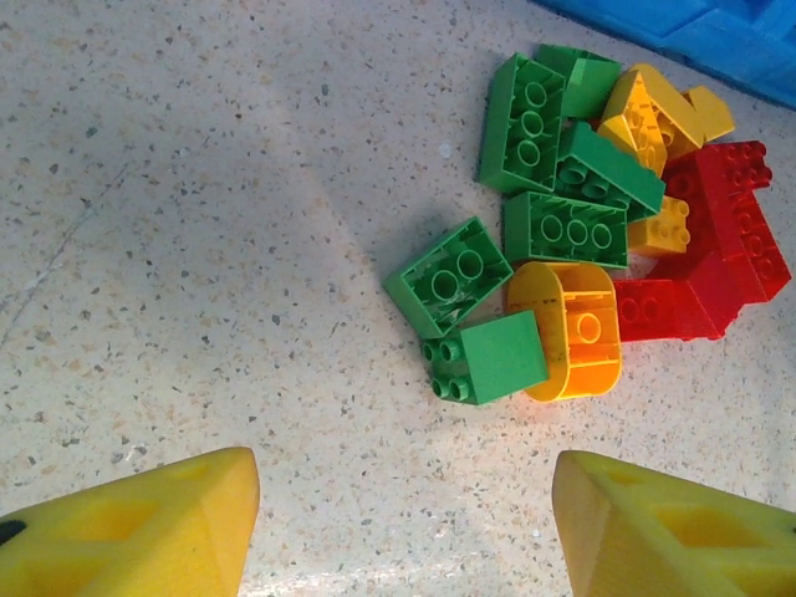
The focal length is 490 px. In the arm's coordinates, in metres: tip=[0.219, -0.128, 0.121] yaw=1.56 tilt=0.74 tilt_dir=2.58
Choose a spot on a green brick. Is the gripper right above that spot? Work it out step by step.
Green brick: at (491, 355)
Spot straight below the gripper: (285, 419)
Error right in the picture ≈ 0.077 m
Error up in the picture ≈ 0.027 m
Picture right, in the arm's axes = (cos(yaw), sin(yaw)) = (cos(1.56), sin(1.56)) = (0.011, 1.000)
Picture up, in the arm's axes = (-sin(yaw), cos(yaw)) = (-1.000, 0.011)
Move = error right × picture right + error up × picture up = 0.077 × (0.011, 1.000) + 0.027 × (-1.000, 0.011) = (-0.026, 0.077) m
Goal = tip + move = (0.219, -0.128) + (-0.026, 0.077) = (0.193, -0.051) m
Length of the move = √((-0.026)² + 0.077²) = 0.081 m
Lined up (within 0.02 m)? 0.081 ≥ 0.02, so no
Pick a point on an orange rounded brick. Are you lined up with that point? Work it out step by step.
Orange rounded brick: at (566, 330)
Spot straight below the gripper: (285, 419)
Error right in the picture ≈ 0.107 m
Error up in the picture ≈ 0.037 m
Picture right, in the arm's axes = (cos(yaw), sin(yaw)) = (cos(1.56), sin(1.56)) = (0.011, 1.000)
Picture up, in the arm's axes = (-sin(yaw), cos(yaw)) = (-1.000, 0.011)
Move = error right × picture right + error up × picture up = 0.107 × (0.011, 1.000) + 0.037 × (-1.000, 0.011) = (-0.036, 0.107) m
Goal = tip + move = (0.219, -0.128) + (-0.036, 0.107) = (0.183, -0.021) m
Length of the move = √((-0.036)² + 0.107²) = 0.113 m
Lined up (within 0.02 m)? 0.113 ≥ 0.02, so no
